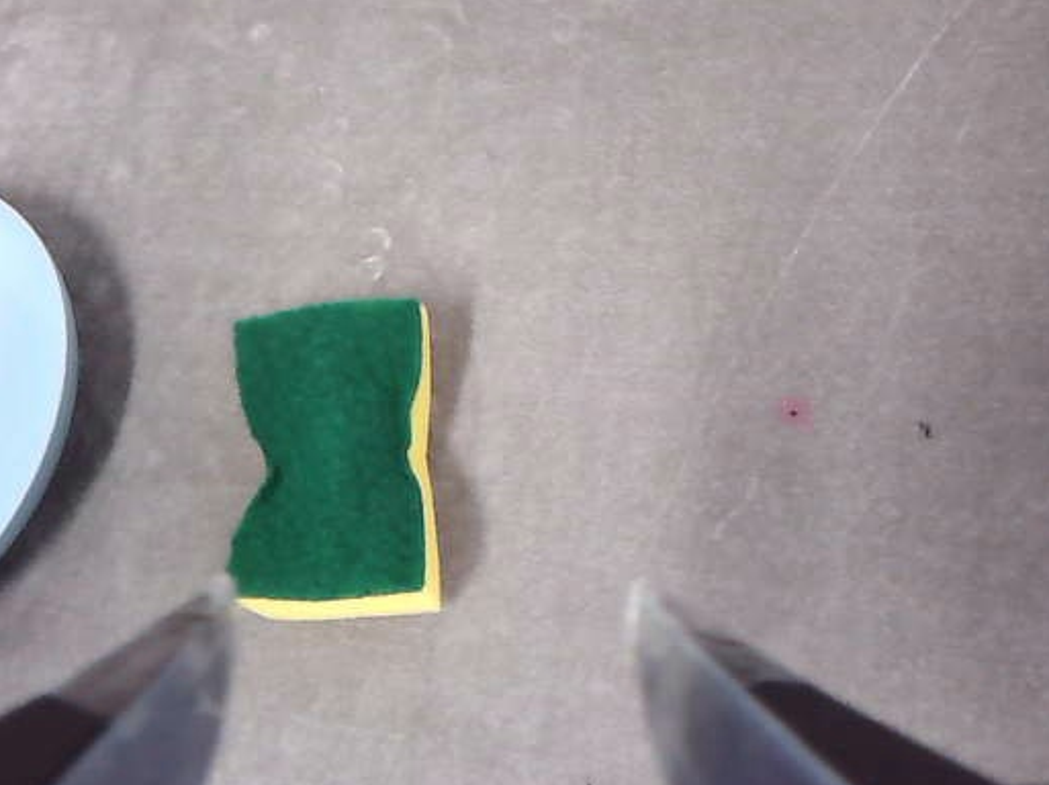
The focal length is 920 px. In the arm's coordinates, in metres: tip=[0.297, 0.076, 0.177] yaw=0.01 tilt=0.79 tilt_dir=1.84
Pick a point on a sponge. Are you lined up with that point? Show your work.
Sponge: pixel (336, 540)
Spot straight below the gripper: (565, 715)
Error right in the image ≈ -0.065 m
Error up in the image ≈ 0.050 m
Image right, in the arm's axes = (cos(yaw), sin(yaw)) = (cos(0.01), sin(0.01)) = (1.000, 0.010)
Image up, in the arm's axes = (-sin(yaw), cos(yaw)) = (-0.010, 1.000)
Move = error right · image right + error up · image up = -0.065 · (1.000, 0.010) + 0.050 · (-0.010, 1.000) = (-0.066, 0.049) m
Target = tip + move = (0.297, 0.076) + (-0.066, 0.049) = (0.231, 0.125) m
Distance to move = √((-0.066)² + 0.049²) = 0.082 m
Lined up (within 0.02 m)? 0.082 ≥ 0.02, so no
